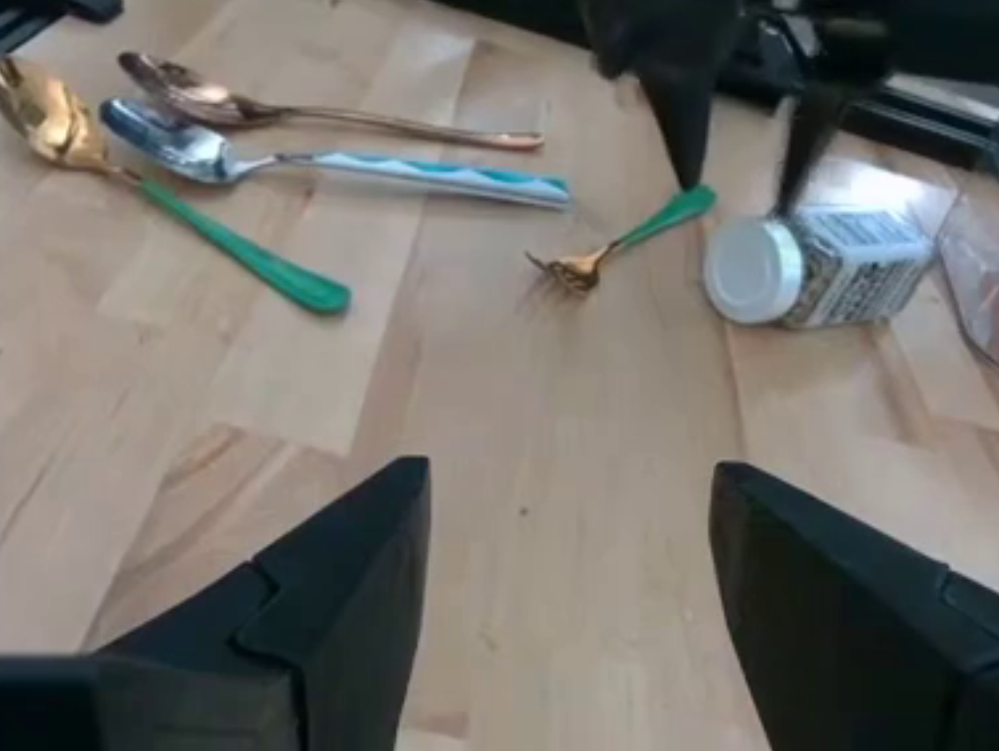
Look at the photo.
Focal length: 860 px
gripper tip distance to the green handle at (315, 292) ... 0.193 m.
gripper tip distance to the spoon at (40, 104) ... 0.278 m.
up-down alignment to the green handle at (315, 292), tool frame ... 0.028 m down.
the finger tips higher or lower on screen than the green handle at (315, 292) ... Lower.
